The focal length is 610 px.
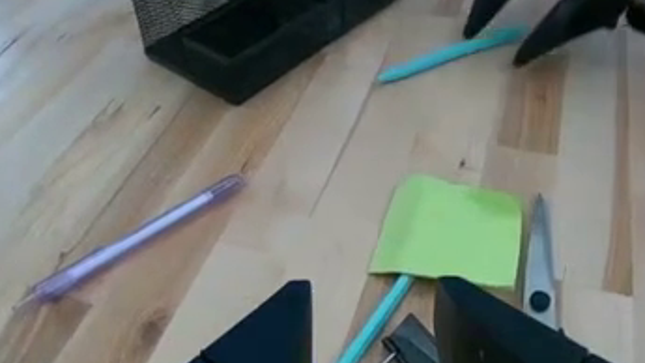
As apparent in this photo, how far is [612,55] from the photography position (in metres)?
0.473

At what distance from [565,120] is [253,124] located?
0.702ft

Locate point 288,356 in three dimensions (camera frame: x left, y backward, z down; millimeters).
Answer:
(4, -76, 22)

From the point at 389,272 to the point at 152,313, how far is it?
0.126 meters

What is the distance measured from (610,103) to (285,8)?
9.98 inches

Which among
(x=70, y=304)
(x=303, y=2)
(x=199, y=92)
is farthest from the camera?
(x=303, y=2)

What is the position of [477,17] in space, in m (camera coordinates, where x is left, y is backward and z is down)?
(-0.120, -0.471, -0.126)

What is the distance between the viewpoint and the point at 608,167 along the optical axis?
382 mm

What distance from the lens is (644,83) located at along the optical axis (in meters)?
0.445

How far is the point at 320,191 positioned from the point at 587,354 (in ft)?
0.981

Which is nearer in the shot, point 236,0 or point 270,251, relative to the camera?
point 270,251

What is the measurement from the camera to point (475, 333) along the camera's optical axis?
8.3 cm

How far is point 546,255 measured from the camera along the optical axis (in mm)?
330

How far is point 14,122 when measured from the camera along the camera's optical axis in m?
0.426

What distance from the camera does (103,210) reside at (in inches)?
14.31

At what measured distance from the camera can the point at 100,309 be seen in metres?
0.312

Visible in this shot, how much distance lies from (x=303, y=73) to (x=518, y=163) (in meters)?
0.173

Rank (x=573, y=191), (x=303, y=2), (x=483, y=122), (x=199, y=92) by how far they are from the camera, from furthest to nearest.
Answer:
(x=303, y=2) → (x=199, y=92) → (x=483, y=122) → (x=573, y=191)

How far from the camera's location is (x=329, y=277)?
324 mm

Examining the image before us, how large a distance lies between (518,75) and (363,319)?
24.5 cm

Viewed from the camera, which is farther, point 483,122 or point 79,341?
point 483,122

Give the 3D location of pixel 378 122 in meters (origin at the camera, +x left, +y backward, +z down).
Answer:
(-0.038, -0.418, -0.040)

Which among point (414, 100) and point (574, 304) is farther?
point (414, 100)
